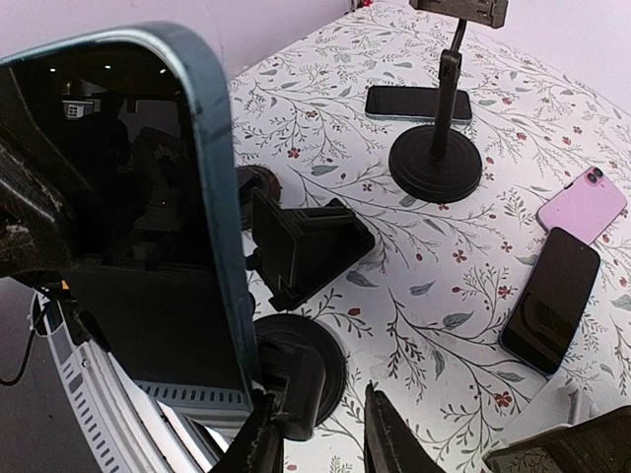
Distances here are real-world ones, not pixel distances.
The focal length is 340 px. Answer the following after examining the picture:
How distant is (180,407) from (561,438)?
0.213 m

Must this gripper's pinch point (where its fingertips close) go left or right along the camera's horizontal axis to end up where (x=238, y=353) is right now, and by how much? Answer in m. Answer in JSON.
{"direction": "left", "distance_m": 0.018}

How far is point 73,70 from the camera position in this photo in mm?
37

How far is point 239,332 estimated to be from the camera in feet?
0.203

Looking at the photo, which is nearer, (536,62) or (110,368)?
(110,368)

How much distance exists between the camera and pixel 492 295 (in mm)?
290

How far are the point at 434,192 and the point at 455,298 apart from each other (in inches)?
4.52

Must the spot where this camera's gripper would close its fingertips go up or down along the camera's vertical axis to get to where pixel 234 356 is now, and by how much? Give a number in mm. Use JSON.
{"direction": "up", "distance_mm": 25}

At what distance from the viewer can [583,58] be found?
384 mm

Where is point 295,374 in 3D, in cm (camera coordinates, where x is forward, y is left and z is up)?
(8.2, 0.6, -3.6)

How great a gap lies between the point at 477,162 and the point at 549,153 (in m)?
0.121

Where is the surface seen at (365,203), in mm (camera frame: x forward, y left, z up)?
(364, -53, 34)

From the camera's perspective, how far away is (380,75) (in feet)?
1.562

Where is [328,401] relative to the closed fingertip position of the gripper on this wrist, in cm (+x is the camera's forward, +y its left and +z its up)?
(17.2, -0.9, -9.2)

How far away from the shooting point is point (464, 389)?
0.833 feet

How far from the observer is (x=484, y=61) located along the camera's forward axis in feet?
1.530

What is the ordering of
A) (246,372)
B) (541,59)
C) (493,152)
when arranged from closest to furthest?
(246,372) < (493,152) < (541,59)

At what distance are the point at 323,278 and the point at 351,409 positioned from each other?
12.6 centimetres

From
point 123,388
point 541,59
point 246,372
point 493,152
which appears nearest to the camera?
point 246,372

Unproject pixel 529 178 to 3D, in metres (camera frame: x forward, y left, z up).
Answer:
(0.345, -0.256, 0.067)

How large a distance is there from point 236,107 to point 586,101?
573 mm

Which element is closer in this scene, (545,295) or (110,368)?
(545,295)

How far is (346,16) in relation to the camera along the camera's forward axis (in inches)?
23.71

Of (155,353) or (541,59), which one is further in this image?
(541,59)

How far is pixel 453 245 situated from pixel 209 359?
296 mm

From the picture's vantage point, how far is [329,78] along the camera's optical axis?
0.490 meters

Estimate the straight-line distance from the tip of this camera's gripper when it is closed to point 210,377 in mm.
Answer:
34
